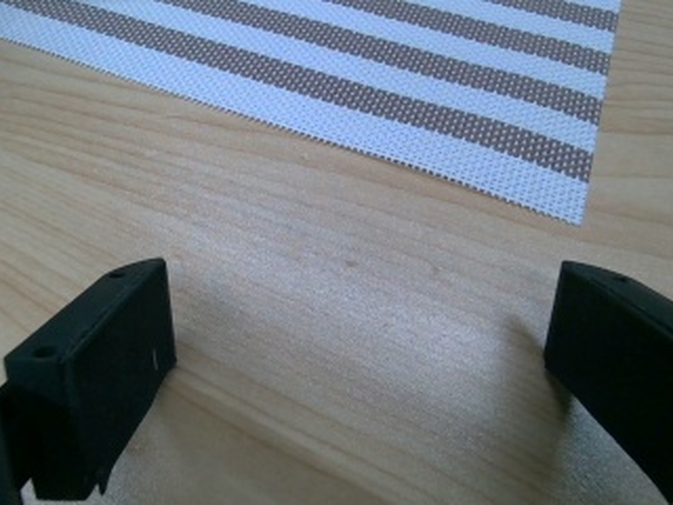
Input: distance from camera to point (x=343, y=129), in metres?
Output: 0.133 m
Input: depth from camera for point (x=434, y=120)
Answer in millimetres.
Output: 136 mm
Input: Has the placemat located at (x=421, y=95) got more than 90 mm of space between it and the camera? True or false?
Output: true
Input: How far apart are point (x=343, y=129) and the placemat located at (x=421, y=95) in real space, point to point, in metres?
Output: 0.028 m
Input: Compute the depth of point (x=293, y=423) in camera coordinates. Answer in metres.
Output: 0.095 m
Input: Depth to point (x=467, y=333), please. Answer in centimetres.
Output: 10.6 cm
